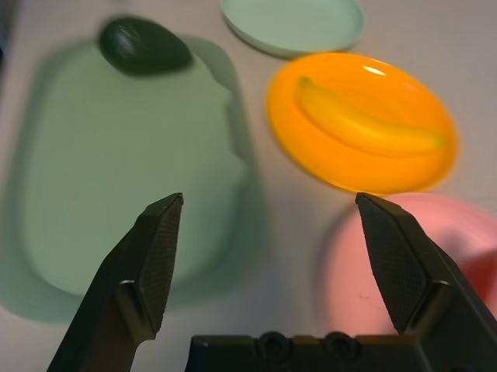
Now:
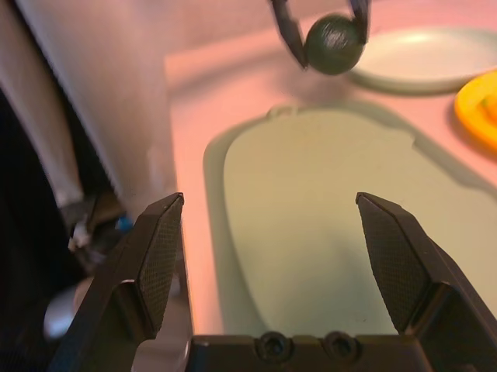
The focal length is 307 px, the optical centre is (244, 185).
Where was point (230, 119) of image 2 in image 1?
hidden
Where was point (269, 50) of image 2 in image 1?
out of view
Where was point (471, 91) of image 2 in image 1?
[294, 68]
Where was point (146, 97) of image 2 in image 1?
out of view
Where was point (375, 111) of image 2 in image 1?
[219, 62]
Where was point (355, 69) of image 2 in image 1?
[225, 8]
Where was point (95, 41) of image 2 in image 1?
out of view
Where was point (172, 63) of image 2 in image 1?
out of view
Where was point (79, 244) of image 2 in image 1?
out of view
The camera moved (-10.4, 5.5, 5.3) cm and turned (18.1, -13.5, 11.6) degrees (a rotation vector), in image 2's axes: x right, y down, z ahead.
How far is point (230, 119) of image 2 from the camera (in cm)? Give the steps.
In image 1: hidden, so can't triangulate
Estimated depth ≈ 39.1 cm
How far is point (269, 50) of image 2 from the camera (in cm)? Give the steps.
In image 1: out of view, so can't triangulate
Estimated depth ≈ 55.7 cm
